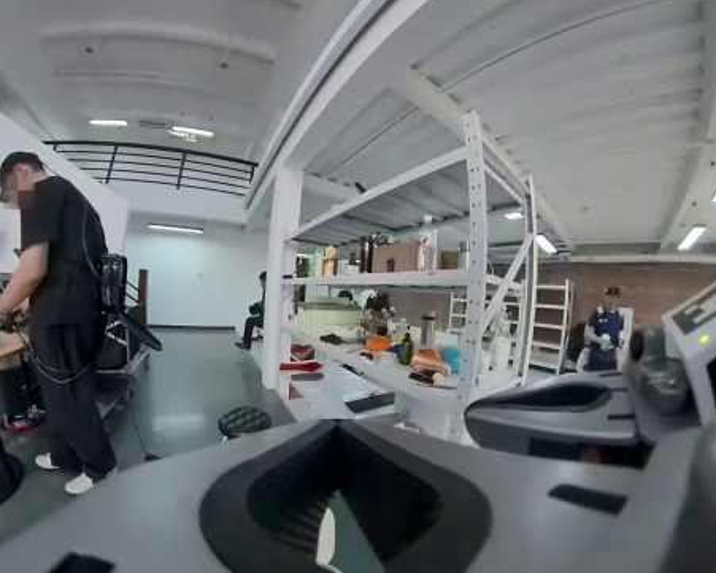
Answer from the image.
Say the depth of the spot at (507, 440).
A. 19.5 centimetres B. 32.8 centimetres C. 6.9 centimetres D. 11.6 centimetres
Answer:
D
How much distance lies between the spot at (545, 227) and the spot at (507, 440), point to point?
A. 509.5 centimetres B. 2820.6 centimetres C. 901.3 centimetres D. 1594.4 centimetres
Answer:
A
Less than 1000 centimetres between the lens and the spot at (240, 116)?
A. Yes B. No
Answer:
A
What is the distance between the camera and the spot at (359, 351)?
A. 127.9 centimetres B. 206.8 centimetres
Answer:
A
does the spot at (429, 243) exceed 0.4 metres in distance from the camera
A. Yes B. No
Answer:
A
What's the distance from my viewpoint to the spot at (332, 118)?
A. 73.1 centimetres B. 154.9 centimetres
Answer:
B
